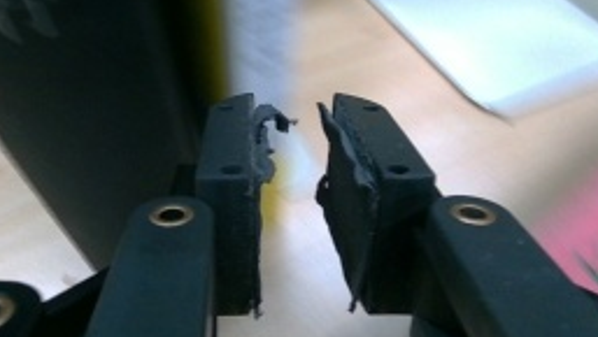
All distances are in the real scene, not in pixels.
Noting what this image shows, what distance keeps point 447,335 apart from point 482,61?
173 mm

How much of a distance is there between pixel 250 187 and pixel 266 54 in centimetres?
3.7

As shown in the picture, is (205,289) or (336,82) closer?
(205,289)

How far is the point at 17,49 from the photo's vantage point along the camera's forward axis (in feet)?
0.255

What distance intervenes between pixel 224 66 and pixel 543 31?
0.191m

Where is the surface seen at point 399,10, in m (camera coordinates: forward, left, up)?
(0.247, -0.048, 0.077)

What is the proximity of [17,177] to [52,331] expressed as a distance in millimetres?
145

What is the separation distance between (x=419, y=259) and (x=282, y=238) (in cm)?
9.2

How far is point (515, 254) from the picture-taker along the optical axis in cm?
7.0

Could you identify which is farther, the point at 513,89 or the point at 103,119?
the point at 513,89

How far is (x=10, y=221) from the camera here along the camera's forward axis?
17.4cm

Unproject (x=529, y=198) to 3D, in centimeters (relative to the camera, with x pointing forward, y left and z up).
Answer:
(18.5, -8.1, -1.1)

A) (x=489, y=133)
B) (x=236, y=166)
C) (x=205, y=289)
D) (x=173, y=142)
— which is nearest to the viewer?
(x=205, y=289)

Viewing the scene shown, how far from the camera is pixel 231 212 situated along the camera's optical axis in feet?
0.266

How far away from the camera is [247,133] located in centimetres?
9.2

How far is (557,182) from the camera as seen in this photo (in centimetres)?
19.0

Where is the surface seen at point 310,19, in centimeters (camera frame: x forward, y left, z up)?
(24.6, -0.5, 7.3)

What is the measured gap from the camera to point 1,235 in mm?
171

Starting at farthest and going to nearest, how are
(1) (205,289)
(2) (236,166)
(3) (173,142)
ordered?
(3) (173,142) → (2) (236,166) → (1) (205,289)

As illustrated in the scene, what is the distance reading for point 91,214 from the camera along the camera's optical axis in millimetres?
117

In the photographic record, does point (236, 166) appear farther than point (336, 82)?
No

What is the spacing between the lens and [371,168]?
8.8cm
